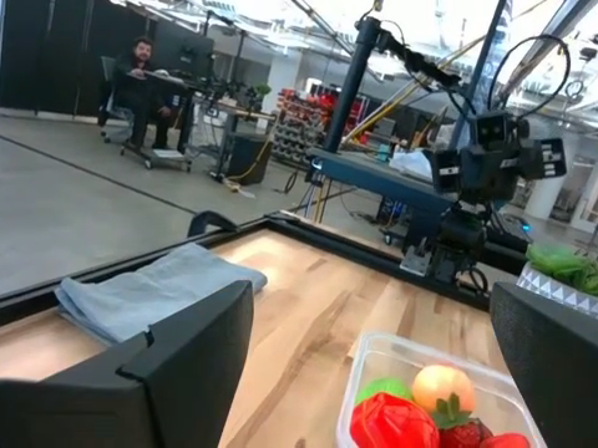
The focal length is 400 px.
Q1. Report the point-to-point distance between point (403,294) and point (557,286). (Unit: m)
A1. 0.23m

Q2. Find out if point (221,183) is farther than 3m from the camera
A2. Yes

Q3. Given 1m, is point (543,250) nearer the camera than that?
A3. Yes

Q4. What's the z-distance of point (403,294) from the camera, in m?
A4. 0.58m

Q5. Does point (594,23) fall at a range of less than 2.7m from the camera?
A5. No

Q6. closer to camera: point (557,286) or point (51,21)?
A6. Point (557,286)

